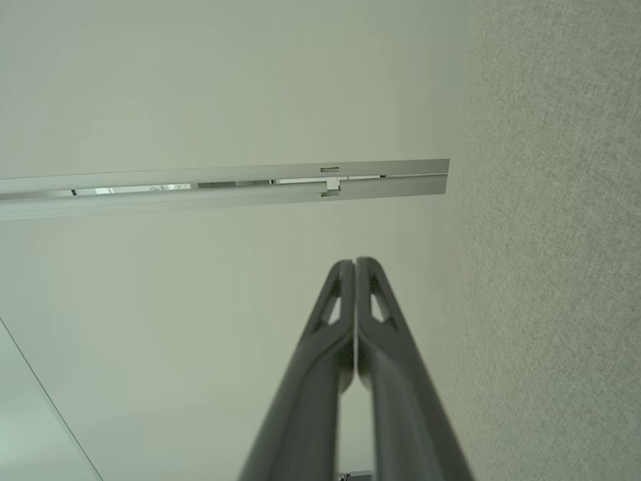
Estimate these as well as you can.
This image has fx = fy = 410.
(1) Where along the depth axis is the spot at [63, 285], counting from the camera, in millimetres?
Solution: 896 mm
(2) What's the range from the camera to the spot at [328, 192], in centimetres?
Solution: 78.4 cm
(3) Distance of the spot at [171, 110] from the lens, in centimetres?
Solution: 70.1 cm
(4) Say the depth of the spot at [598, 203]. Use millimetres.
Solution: 174 mm
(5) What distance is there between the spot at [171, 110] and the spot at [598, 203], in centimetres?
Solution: 68.1 cm
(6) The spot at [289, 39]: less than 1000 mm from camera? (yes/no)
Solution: Yes
